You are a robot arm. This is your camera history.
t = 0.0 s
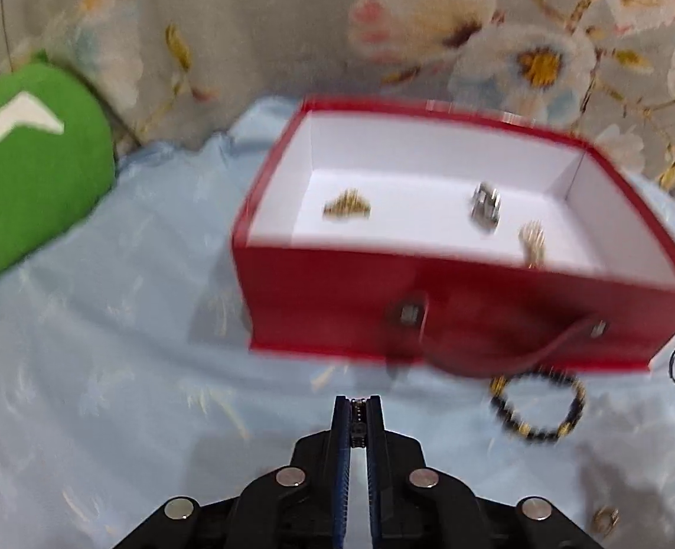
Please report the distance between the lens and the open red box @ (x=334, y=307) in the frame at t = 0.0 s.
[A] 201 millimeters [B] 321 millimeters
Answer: A
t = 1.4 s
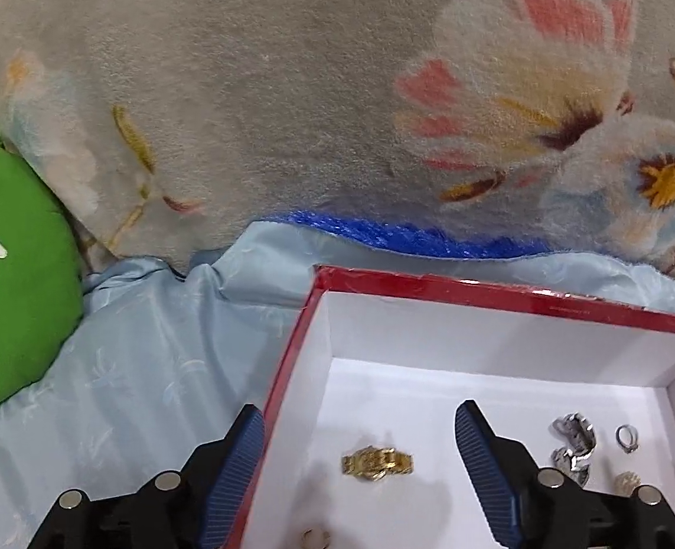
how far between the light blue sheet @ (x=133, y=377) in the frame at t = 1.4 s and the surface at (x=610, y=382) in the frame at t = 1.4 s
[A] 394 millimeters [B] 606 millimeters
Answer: A
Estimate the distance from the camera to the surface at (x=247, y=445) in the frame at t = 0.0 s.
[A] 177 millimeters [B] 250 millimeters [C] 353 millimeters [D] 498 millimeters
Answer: A
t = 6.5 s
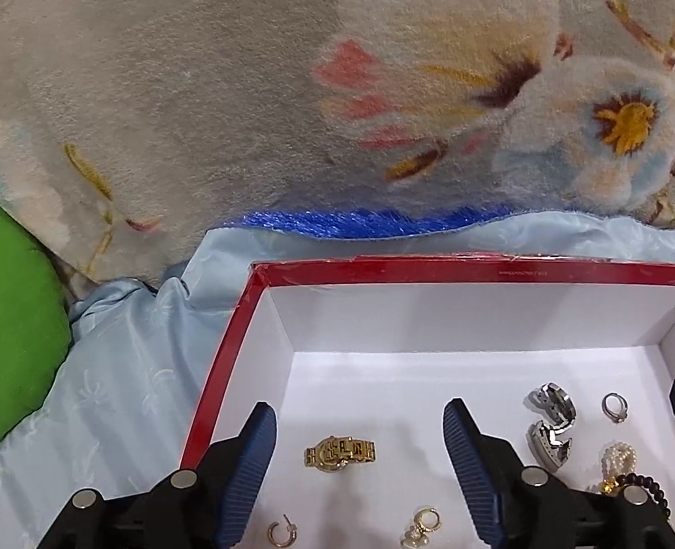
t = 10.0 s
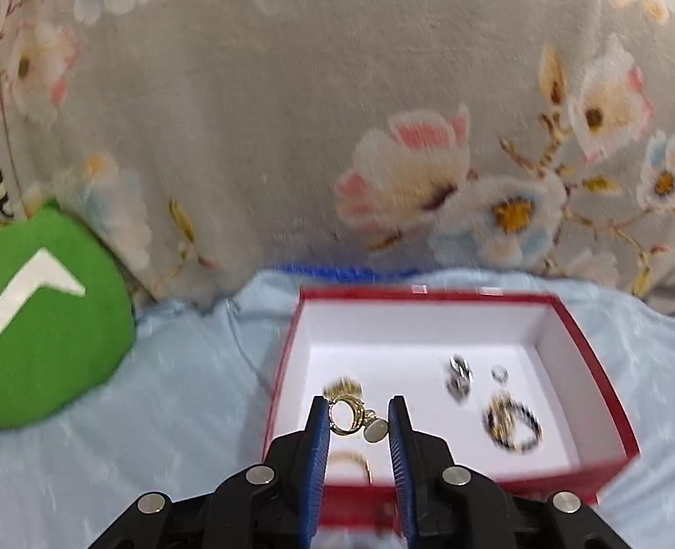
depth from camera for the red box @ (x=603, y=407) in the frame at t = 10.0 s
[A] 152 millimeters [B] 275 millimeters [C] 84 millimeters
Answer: B
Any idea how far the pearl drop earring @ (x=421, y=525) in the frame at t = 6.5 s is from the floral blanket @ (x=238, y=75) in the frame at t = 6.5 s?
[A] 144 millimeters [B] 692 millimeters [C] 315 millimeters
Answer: C
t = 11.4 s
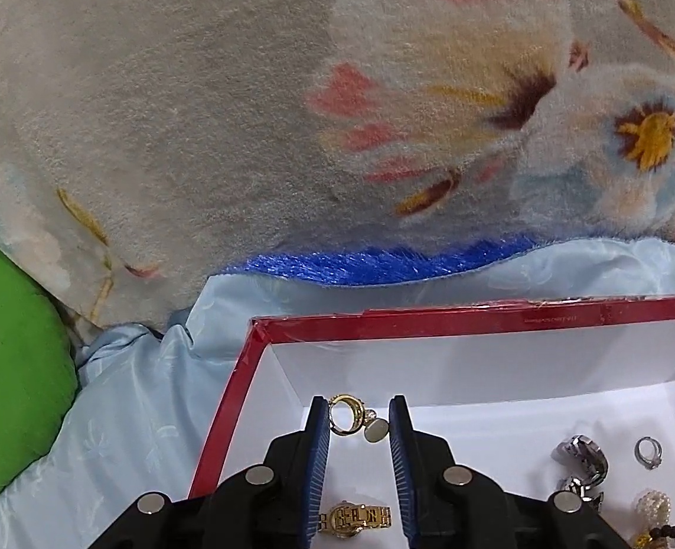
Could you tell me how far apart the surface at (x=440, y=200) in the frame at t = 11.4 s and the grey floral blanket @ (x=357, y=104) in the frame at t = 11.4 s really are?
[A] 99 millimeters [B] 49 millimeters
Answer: A
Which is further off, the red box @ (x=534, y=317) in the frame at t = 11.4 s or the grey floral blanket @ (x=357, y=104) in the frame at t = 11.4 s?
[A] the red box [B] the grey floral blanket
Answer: B
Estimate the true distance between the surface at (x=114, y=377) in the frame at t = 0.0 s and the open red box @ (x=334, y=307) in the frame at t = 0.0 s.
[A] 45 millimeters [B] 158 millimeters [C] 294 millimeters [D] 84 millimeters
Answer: B
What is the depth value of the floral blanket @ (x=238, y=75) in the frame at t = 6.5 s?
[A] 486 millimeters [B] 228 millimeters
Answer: B
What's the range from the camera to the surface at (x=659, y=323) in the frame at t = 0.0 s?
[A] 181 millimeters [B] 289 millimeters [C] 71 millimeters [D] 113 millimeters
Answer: A
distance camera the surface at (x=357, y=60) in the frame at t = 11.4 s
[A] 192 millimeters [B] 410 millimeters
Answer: A
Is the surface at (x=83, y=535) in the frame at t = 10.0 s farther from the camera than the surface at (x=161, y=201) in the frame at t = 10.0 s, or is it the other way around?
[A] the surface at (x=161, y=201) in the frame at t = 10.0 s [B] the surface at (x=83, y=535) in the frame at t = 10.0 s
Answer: A
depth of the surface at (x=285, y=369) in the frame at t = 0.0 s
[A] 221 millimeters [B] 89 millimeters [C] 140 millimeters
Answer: A
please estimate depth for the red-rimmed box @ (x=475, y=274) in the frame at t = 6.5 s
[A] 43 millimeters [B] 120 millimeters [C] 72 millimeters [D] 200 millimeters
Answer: D
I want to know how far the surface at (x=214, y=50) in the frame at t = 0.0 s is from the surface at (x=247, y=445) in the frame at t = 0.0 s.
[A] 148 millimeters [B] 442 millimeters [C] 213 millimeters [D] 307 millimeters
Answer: B
